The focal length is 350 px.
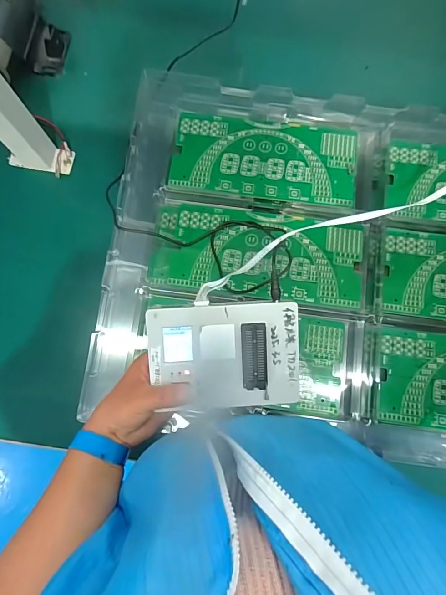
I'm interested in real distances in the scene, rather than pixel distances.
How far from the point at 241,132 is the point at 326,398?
35.9cm

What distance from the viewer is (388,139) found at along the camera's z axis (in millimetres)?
479

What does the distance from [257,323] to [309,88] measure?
455mm

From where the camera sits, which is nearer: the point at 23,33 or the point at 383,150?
the point at 383,150

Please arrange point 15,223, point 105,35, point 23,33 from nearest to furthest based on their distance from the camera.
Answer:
1. point 23,33
2. point 105,35
3. point 15,223

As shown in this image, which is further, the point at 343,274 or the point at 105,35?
the point at 105,35

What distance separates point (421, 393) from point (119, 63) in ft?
2.24

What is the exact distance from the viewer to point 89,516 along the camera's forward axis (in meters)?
0.33

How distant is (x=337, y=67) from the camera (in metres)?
0.58

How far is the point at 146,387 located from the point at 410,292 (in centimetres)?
34.2

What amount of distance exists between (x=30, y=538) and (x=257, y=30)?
740mm

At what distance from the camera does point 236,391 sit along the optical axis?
36.1 centimetres

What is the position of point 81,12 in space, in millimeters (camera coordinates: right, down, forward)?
(-242, -488, 607)

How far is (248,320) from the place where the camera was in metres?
0.36

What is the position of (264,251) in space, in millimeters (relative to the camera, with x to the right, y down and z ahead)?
(48, -54, 416)

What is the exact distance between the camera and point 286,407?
41.5 cm

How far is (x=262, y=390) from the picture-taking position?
36.3 cm

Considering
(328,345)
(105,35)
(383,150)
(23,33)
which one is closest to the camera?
(328,345)

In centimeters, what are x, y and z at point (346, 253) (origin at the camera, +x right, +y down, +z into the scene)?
(15.7, -5.7, 45.2)

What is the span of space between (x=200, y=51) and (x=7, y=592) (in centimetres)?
72.0

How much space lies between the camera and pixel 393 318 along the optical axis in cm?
44.0

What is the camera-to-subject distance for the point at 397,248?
1.514 feet
